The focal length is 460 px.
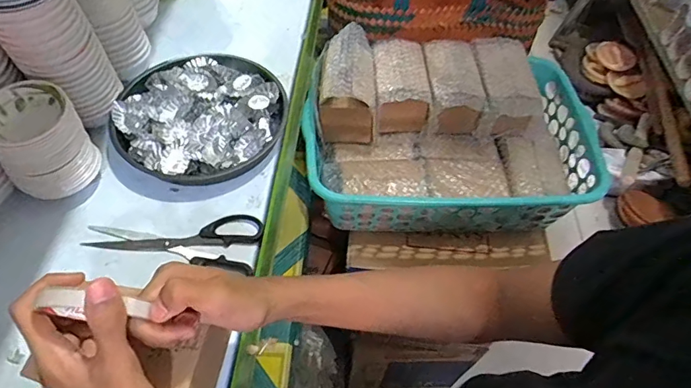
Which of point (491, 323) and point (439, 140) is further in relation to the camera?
point (439, 140)

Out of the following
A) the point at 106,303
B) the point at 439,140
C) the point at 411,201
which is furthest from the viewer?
the point at 439,140

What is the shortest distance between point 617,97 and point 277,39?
177.6 cm

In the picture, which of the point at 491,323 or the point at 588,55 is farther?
the point at 588,55

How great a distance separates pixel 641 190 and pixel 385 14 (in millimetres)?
1461

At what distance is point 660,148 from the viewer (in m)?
1.825

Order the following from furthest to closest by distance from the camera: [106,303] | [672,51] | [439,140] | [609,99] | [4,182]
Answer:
1. [609,99]
2. [672,51]
3. [439,140]
4. [4,182]
5. [106,303]

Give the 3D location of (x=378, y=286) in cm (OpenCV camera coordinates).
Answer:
(2.9, 8.1, 40.1)

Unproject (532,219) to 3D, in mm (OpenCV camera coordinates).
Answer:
(299, 41, 729)

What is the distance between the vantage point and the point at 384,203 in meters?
0.644

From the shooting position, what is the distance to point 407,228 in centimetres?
74.0

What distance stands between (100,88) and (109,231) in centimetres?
18.1

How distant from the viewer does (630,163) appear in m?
1.724

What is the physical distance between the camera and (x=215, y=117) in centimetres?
57.3

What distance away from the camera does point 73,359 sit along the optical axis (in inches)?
11.71

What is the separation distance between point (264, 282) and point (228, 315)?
50mm

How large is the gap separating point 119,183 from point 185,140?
9.6 cm

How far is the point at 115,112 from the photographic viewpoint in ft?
1.867

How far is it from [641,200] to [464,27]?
1355 mm

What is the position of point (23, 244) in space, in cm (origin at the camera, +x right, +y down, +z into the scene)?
(-36.9, 5.8, 52.3)

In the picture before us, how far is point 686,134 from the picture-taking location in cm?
185.4

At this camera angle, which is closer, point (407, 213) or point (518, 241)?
point (407, 213)

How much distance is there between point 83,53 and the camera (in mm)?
526
